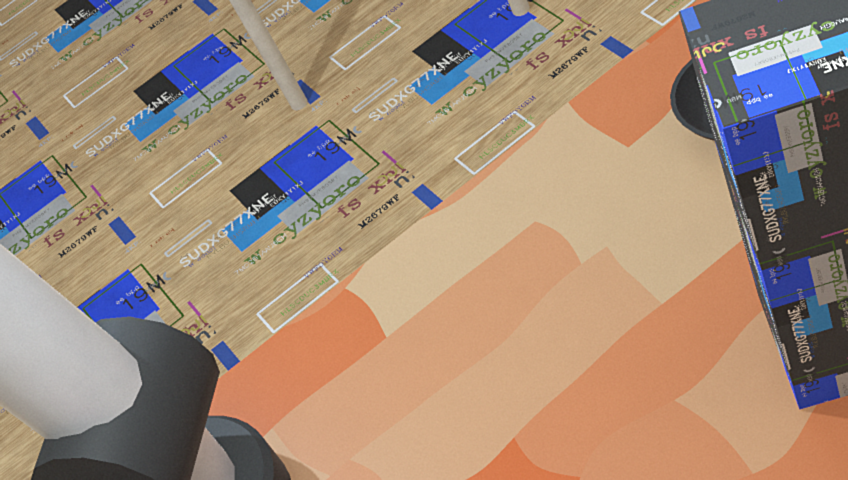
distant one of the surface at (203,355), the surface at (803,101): the surface at (203,355)
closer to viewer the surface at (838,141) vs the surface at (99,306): the surface at (838,141)
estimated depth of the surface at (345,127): 2226 millimetres
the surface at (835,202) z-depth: 611 millimetres
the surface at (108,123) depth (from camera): 2437 millimetres
